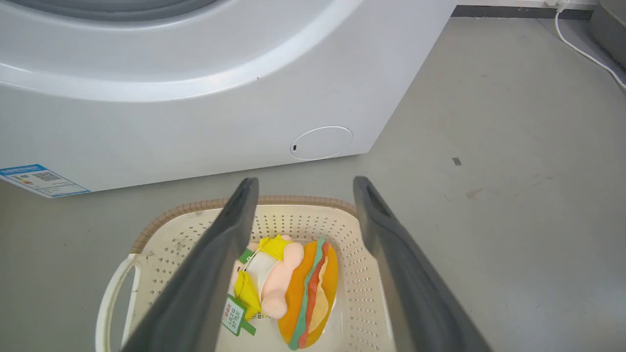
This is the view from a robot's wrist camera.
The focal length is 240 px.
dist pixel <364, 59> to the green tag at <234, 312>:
0.373 m
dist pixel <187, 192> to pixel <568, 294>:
0.758 m
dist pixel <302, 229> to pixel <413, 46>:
0.282 m
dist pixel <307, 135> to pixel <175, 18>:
0.231 m
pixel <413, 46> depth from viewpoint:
0.273 m
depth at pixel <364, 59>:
0.277 m
